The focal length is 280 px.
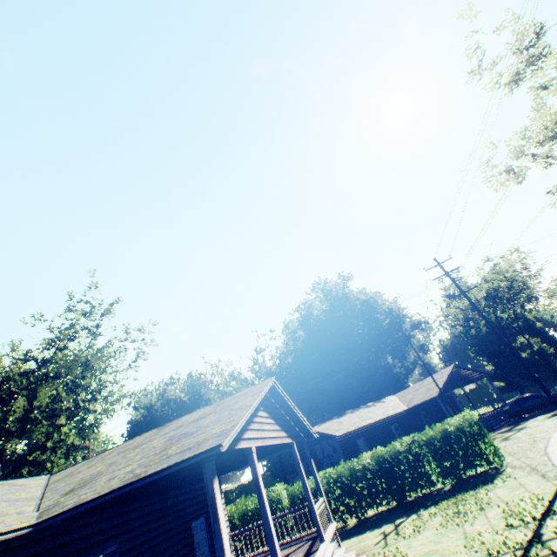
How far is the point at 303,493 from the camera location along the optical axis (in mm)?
17625

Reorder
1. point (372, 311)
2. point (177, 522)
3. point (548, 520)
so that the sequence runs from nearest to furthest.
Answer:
point (548, 520) → point (177, 522) → point (372, 311)

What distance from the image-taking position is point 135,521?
920 centimetres

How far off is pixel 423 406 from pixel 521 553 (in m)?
29.7

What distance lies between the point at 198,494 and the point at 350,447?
19042mm

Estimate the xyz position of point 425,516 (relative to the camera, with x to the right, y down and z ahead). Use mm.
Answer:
(6496, 10543, 12336)

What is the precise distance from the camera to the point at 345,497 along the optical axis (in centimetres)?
1597

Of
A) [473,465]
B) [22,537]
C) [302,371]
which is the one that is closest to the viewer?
[22,537]

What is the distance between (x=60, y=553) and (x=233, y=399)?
5.51m

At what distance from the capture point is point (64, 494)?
7020 millimetres

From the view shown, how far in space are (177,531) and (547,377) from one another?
7036 centimetres

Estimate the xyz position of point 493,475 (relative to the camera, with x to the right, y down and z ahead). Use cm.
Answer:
(1077, 990, 1398)

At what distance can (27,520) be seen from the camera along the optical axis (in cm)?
586

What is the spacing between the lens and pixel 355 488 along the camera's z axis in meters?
15.9

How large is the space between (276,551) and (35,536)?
5.78m

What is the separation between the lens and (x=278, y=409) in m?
12.2

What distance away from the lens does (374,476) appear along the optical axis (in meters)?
15.9

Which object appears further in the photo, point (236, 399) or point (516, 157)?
point (516, 157)

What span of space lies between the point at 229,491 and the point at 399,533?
7285 centimetres

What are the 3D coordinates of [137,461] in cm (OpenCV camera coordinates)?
(-354, 461, 701)

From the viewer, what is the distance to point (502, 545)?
7.86 meters

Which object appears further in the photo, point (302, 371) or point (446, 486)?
point (302, 371)

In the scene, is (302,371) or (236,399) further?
(302,371)
